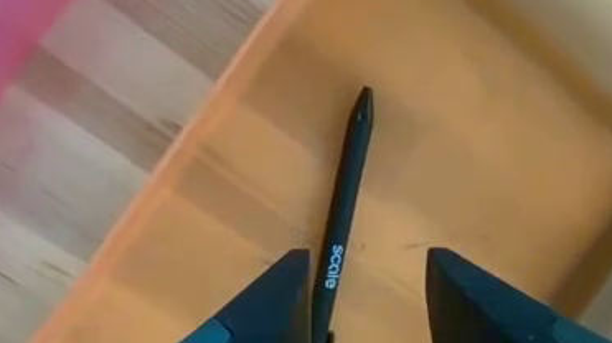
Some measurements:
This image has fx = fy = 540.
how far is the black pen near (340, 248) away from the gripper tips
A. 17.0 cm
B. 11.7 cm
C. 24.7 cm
B.
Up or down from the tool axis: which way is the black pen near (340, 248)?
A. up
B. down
B.
